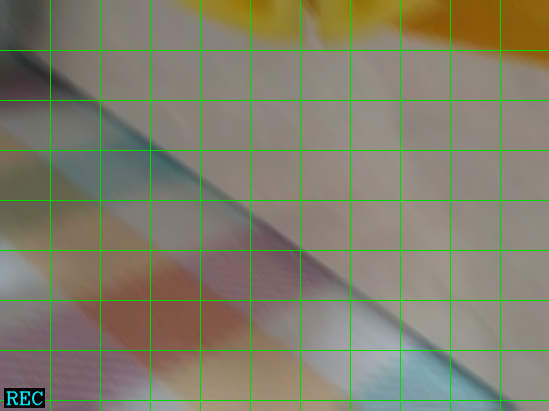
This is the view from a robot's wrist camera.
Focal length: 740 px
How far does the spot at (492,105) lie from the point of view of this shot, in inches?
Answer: 16.9
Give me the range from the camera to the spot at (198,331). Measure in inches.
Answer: 19.5
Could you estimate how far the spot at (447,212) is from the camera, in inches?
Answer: 18.5
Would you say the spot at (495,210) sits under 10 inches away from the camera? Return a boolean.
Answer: false
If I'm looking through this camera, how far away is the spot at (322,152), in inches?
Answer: 20.9
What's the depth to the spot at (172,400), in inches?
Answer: 17.3
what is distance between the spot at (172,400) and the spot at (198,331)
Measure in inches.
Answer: 2.6
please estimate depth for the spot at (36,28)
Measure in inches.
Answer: 29.2
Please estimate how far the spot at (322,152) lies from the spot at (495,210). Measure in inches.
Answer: 5.5
